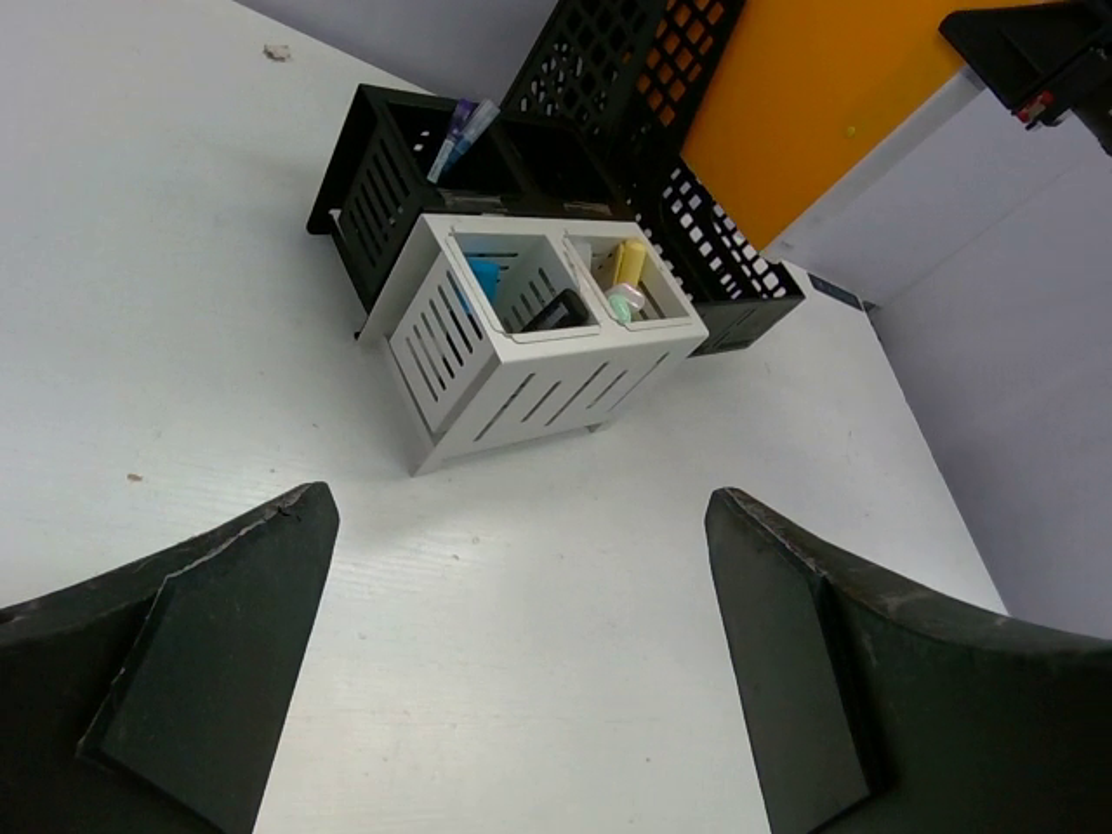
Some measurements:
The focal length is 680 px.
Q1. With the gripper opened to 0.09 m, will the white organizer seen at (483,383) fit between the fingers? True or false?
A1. false

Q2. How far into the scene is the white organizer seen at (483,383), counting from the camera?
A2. 37.6 cm

